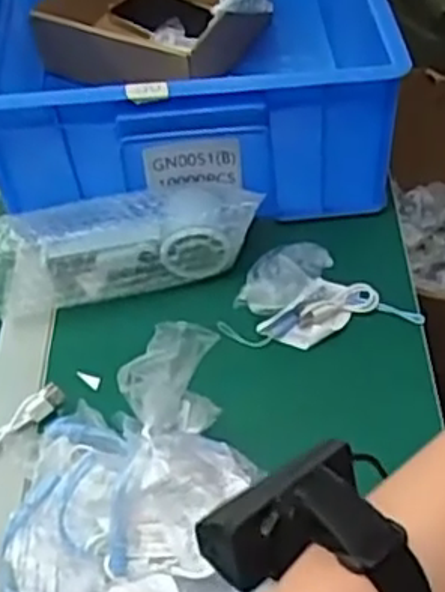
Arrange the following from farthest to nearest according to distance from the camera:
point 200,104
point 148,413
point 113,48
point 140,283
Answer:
point 113,48 → point 140,283 → point 200,104 → point 148,413

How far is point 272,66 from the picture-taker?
0.91 metres

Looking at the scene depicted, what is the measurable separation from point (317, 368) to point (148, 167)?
0.22 meters

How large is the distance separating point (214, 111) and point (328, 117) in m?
0.10

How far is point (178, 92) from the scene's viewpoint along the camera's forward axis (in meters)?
0.64

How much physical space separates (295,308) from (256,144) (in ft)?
0.46

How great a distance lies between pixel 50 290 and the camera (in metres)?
0.70

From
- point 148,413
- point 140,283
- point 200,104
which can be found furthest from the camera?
point 140,283

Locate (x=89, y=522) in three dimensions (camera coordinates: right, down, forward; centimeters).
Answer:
(-8.2, 14.1, 55.8)

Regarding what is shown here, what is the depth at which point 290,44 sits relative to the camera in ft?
3.00

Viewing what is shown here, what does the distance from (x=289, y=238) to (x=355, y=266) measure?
0.226 feet

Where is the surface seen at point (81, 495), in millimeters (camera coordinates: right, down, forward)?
(-88, 125, 560)

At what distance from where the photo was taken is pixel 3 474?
612mm

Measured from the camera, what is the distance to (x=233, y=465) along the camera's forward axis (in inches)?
22.64

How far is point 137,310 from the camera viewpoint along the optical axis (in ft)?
2.31

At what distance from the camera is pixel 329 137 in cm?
69.7

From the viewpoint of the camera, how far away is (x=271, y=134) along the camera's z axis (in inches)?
27.14

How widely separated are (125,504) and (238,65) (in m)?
0.52

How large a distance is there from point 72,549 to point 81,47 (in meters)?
0.50

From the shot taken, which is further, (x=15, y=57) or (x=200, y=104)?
(x=15, y=57)

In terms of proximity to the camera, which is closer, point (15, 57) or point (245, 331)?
point (245, 331)

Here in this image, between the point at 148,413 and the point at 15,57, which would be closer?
the point at 148,413

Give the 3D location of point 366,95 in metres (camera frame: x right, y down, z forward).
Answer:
(0.113, -0.158, 0.652)
